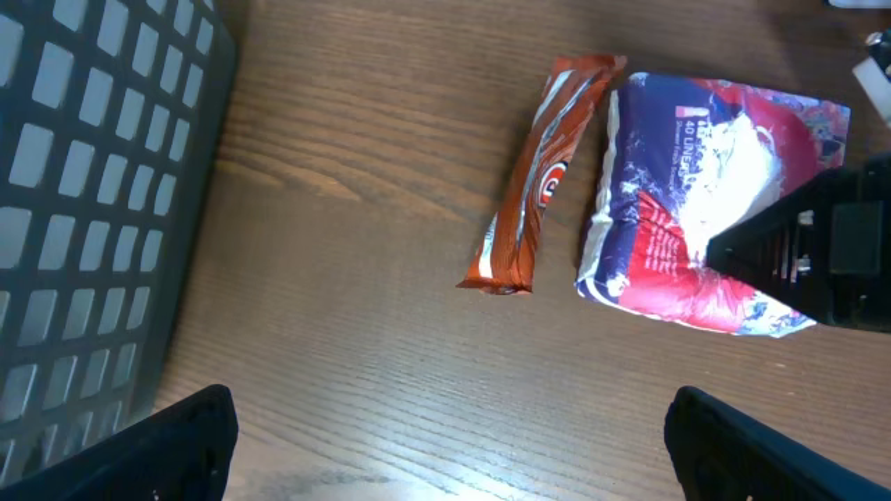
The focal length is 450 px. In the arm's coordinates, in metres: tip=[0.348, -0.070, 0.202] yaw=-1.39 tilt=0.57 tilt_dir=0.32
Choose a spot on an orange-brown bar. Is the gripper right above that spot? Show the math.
Orange-brown bar: pixel (499, 273)
Where the gripper would land: (474, 336)
Offset right in the picture ~ 0.017 m
Offset up in the picture ~ 0.041 m
Picture right, in the arm's axes = (cos(yaw), sin(yaw)) = (cos(-1.39), sin(-1.39)) = (0.180, -0.984)
Picture up, in the arm's axes = (-sin(yaw), cos(yaw)) = (0.984, 0.180)
Move = offset right * picture right + offset up * picture up = 0.017 * (0.180, -0.984) + 0.041 * (0.984, 0.180) = (0.043, -0.009) m
Target = tip + move = (0.348, -0.070) + (0.043, -0.009) = (0.391, -0.079) m
Distance to move = sqrt(0.043**2 + (-0.009)**2) = 0.044 m
Lined up (within 0.02 m)? 0.044 >= 0.02, so no
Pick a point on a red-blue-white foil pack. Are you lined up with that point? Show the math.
Red-blue-white foil pack: pixel (719, 144)
Where the gripper would land: (474, 336)
Offset right in the picture ~ 0.135 m
Offset up in the picture ~ 0.109 m
Picture right, in the arm's axes = (cos(yaw), sin(yaw)) = (cos(-1.39), sin(-1.39)) = (0.180, -0.984)
Picture up, in the arm's axes = (-sin(yaw), cos(yaw)) = (0.984, 0.180)
Move = offset right * picture right + offset up * picture up = 0.135 * (0.180, -0.984) + 0.109 * (0.984, 0.180) = (0.132, -0.113) m
Target = tip + move = (0.348, -0.070) + (0.132, -0.113) = (0.480, -0.183) m
Distance to move = sqrt(0.132**2 + (-0.113)**2) = 0.174 m
Lined up (within 0.02 m)? 0.174 >= 0.02, so no
